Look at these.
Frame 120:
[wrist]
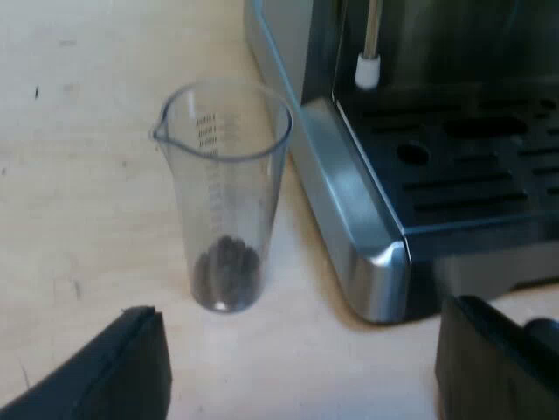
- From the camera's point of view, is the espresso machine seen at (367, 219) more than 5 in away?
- yep
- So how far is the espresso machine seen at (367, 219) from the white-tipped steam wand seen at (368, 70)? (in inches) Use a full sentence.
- Measured in 3D, the distance from the espresso machine seen at (367, 219) to the white-tipped steam wand seen at (368, 70) is 3.2 in.
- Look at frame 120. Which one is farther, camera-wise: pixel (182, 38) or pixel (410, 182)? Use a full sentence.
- Comparing pixel (182, 38) with pixel (410, 182), the object at greater depth is pixel (182, 38).
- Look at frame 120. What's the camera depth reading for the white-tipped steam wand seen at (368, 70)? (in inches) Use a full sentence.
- The white-tipped steam wand seen at (368, 70) lies at roughly 11.3 in from the camera.
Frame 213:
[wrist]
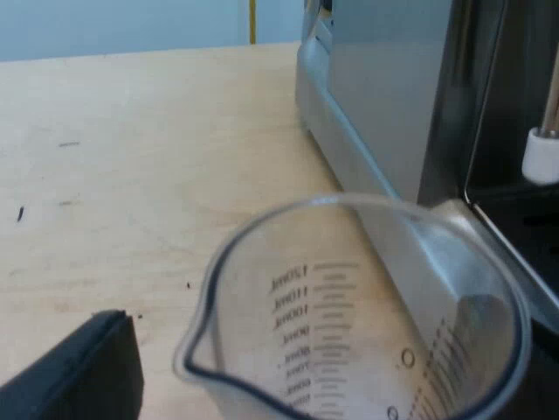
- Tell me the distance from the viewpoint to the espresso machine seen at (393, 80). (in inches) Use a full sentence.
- The espresso machine seen at (393, 80) appears at a camera distance of 8.2 in.
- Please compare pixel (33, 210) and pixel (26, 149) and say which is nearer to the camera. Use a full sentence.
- Of the two, pixel (33, 210) and pixel (26, 149), the one nearest the camera is pixel (33, 210).
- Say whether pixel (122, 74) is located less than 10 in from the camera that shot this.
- nope
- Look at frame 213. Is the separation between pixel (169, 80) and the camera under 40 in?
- yep
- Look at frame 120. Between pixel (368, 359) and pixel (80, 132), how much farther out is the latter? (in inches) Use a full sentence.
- The depth gap between pixel (368, 359) and the farther pixel (80, 132) is 3.8 in.
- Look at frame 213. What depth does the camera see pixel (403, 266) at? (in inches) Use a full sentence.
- The distance from the camera to pixel (403, 266) is 4.5 in.
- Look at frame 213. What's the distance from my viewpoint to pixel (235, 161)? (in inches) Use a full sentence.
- The photo places pixel (235, 161) at a depth of 13.0 in.
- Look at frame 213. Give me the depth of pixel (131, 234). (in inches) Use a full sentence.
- The depth of pixel (131, 234) is 10.8 in.
